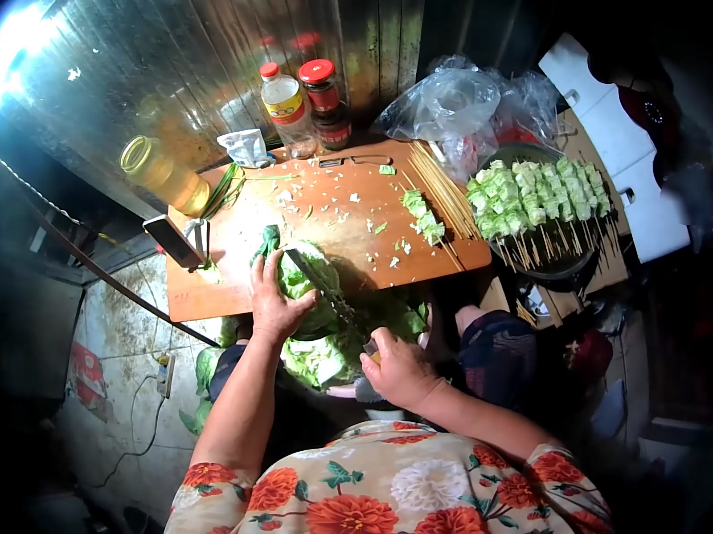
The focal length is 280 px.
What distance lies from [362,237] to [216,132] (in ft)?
1.435

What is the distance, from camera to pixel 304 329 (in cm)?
47.1

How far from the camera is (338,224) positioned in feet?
1.910

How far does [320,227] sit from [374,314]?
24.8 cm

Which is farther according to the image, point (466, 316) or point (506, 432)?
point (466, 316)

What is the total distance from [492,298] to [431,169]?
1.168 feet

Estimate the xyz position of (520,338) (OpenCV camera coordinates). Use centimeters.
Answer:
(23.5, 10.5, 33.5)

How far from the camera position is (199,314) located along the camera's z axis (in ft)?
1.890

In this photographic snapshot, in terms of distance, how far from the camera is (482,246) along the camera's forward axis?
0.556m

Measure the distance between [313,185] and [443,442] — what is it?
555 mm

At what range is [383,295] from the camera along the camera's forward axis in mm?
675

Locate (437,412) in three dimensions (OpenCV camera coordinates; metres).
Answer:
(0.100, 0.181, 0.295)

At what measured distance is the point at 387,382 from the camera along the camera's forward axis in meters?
0.326

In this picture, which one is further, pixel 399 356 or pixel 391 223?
pixel 391 223

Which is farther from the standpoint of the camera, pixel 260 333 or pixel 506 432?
pixel 260 333

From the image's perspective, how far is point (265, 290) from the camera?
0.403 metres

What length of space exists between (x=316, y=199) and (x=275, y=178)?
121mm

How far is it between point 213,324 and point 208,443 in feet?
2.262

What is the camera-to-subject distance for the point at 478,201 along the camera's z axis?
1.752 ft

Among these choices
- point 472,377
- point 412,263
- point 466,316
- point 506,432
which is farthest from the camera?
point 466,316

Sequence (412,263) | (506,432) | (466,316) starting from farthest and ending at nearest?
(466,316), (412,263), (506,432)

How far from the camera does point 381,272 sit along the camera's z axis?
1.846 ft

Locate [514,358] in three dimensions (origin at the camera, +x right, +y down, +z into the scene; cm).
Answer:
(22.3, 13.1, 32.7)
